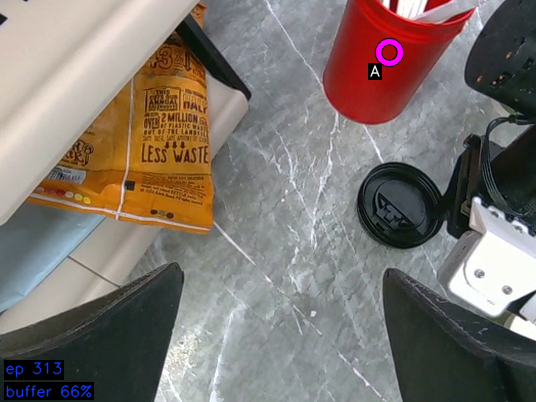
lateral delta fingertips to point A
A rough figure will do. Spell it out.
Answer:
Nine centimetres to the right.
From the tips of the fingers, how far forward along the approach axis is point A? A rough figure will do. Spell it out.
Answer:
Twenty-seven centimetres.
